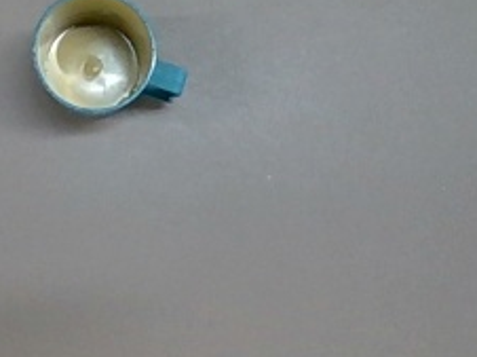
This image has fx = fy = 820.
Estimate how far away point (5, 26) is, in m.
0.632
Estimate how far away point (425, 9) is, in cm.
64.0
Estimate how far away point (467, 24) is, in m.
0.641
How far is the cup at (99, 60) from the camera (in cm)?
60.3
